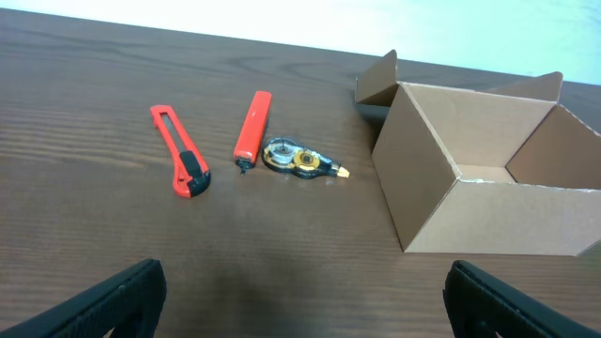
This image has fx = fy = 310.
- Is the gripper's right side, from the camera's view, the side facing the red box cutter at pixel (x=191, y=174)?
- no
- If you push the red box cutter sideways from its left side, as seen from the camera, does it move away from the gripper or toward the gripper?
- toward the gripper
